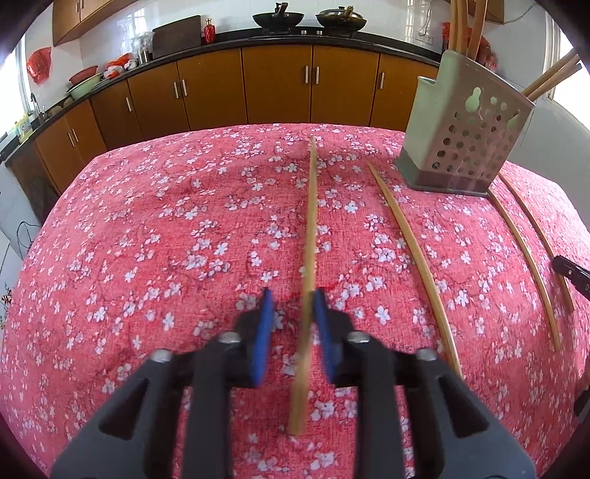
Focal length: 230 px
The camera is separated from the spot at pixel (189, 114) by 1122 millimeters.
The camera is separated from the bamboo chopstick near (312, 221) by 165 millimeters.
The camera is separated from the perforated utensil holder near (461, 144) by 154 millimeters.
